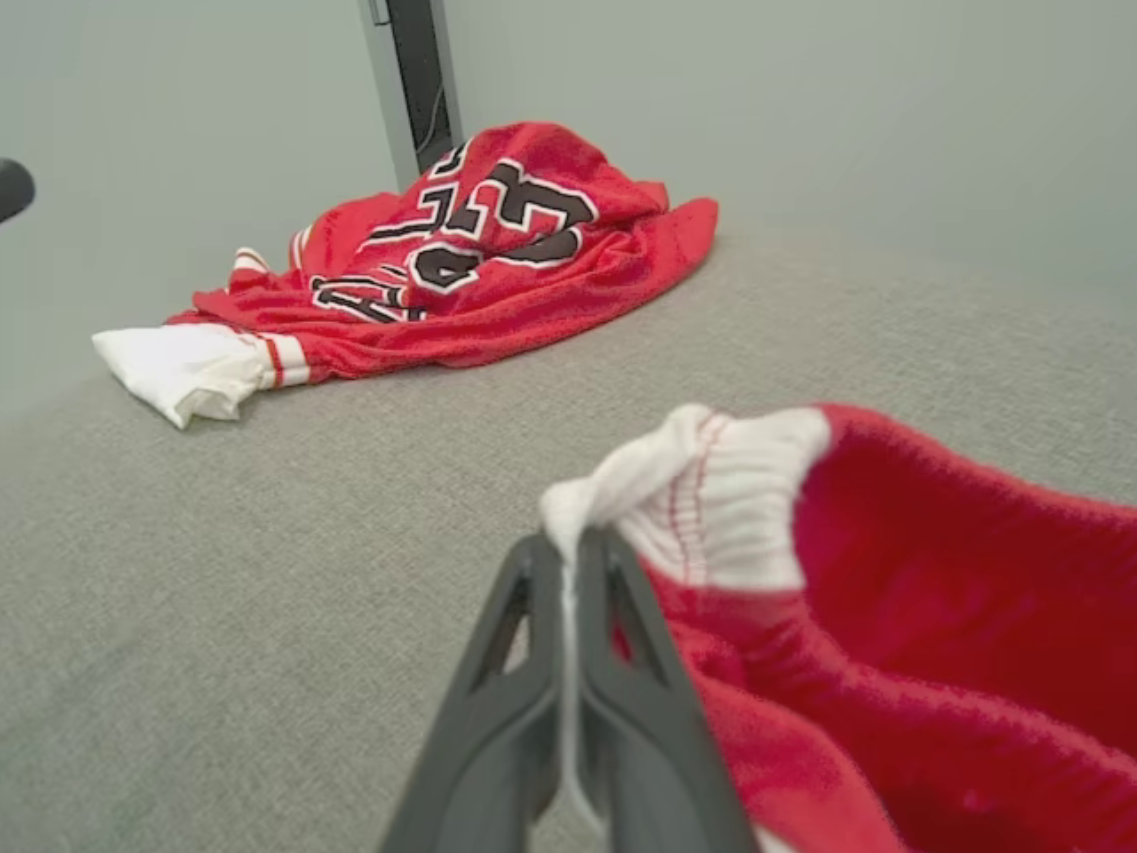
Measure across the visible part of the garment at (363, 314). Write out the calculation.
Real span ≈ 24.4 cm
Endpoints: (164, 412), (636, 181)
Apparent span = √((636 − 164)² + (412 − 181)²) = 525 px
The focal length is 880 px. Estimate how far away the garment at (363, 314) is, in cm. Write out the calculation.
Depth = focal length × real span / apparent span = 880 × 24.4 / 525 = 40.9 cm
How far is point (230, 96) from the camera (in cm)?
78.7
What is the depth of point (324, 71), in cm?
83.2
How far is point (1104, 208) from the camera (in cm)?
61.8
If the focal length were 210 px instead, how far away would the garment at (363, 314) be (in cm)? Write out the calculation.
Depth = focal length × real span / apparent span = 210 × 24.4 / 525 = 9.8 cm
